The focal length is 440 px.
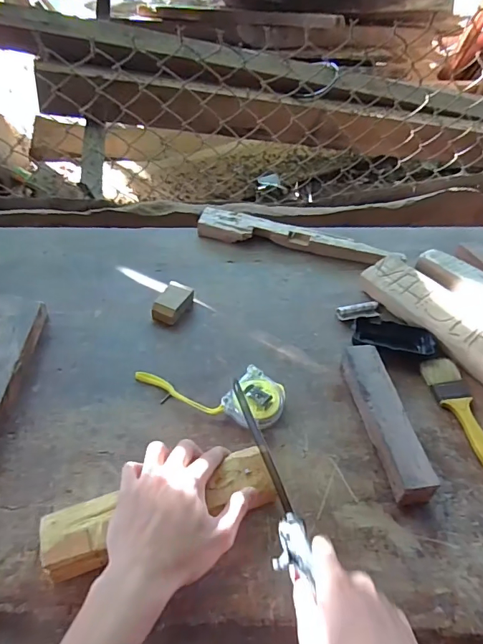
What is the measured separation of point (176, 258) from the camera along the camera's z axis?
742 mm

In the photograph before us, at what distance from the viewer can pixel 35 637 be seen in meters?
0.386

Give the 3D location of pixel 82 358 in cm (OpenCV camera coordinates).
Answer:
(-20.9, 4.8, 58.5)

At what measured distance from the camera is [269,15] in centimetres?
216.5

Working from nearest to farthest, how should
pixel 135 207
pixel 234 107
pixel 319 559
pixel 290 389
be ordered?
pixel 319 559 → pixel 290 389 → pixel 234 107 → pixel 135 207

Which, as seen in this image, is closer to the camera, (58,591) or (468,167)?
(58,591)

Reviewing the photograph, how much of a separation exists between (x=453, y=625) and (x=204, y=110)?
2.855 feet

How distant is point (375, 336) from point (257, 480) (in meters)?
0.310

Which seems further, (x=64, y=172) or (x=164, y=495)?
(x=64, y=172)

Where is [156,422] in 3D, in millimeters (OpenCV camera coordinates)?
(-101, 118, 527)

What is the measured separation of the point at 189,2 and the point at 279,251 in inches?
91.98

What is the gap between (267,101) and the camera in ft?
2.910

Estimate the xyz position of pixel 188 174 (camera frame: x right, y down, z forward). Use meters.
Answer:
(-0.243, -0.678, 2.048)

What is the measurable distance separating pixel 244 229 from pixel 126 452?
1.431ft

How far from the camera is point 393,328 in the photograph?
65.6 centimetres

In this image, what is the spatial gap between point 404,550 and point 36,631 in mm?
351

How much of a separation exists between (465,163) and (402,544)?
39.97 inches

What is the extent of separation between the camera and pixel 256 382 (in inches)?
21.32

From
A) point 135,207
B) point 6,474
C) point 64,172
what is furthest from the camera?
point 64,172

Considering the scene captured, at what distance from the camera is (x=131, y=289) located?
0.684 m

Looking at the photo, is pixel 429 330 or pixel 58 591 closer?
pixel 58 591

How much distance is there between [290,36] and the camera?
7.266 ft

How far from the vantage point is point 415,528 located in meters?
0.464
